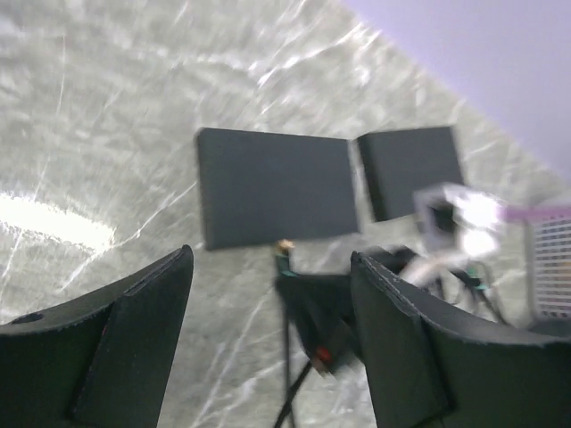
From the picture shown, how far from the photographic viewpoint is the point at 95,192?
0.870 feet

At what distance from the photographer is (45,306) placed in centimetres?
24.1

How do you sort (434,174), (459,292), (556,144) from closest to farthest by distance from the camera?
(434,174) < (459,292) < (556,144)

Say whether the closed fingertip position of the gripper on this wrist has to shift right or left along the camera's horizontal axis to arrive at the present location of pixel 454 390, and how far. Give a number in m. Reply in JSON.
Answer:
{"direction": "right", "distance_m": 0.035}

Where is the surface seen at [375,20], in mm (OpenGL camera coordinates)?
(116, 249, -441)

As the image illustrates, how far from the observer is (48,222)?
24.8cm

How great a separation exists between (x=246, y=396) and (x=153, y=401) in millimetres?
218

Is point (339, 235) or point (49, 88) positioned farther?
point (339, 235)

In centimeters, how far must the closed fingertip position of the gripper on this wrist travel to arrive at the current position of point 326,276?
14.7

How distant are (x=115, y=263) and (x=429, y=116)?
0.431m

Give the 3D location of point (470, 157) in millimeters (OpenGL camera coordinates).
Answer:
(278, 88, -518)

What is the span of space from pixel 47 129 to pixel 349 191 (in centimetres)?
26.5

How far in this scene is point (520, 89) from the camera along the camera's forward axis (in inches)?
19.01

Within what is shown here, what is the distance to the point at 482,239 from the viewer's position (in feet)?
0.665

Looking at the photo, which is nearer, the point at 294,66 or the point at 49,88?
the point at 49,88

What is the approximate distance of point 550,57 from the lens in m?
0.423

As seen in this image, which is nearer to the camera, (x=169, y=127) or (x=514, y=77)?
(x=169, y=127)

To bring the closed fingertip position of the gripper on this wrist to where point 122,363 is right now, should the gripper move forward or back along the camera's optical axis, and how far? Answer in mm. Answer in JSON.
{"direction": "back", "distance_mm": 62}

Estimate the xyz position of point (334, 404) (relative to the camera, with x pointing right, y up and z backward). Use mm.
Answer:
(50, -187, -345)

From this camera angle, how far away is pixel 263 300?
32.3 cm

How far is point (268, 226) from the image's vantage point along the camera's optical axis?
12.15 inches

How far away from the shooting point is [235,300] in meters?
0.309

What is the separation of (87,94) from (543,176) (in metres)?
0.717

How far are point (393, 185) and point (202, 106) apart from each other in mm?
221

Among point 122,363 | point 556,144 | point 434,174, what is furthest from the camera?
point 556,144

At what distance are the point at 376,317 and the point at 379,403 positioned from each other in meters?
0.025

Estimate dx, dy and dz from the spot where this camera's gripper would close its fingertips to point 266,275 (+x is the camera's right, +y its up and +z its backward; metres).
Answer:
(-0.011, -0.038, -0.178)
